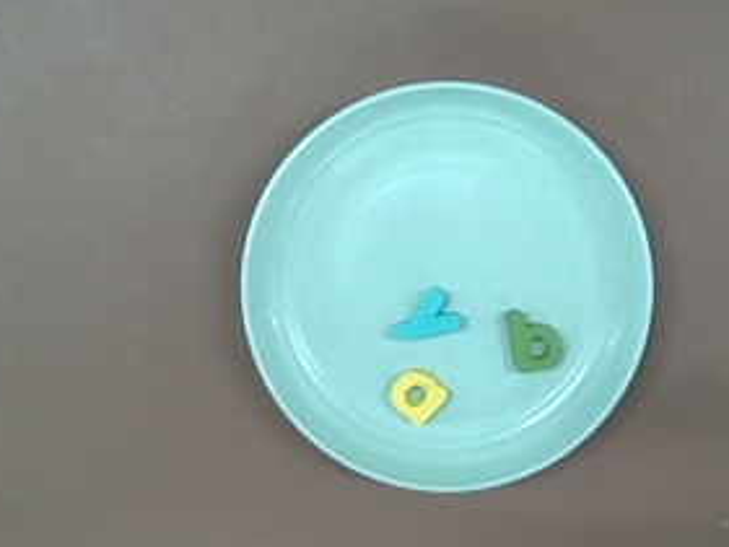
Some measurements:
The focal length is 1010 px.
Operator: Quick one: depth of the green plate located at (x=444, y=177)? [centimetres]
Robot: 50.0 cm.
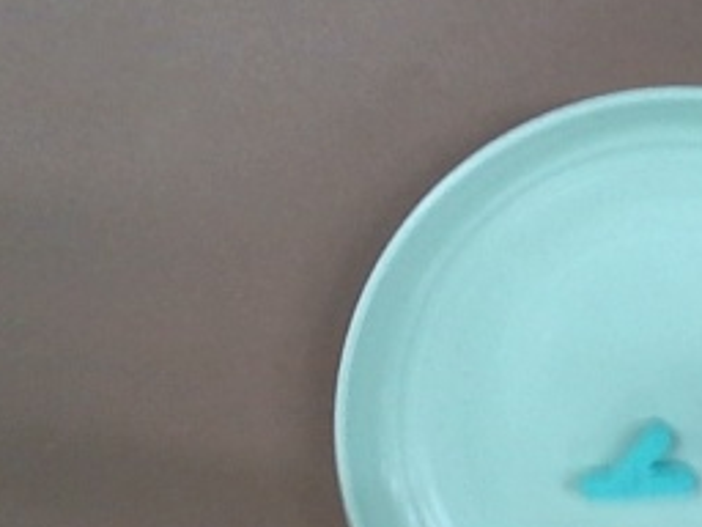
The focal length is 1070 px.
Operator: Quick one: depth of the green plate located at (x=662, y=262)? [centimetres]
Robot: 30.5 cm.
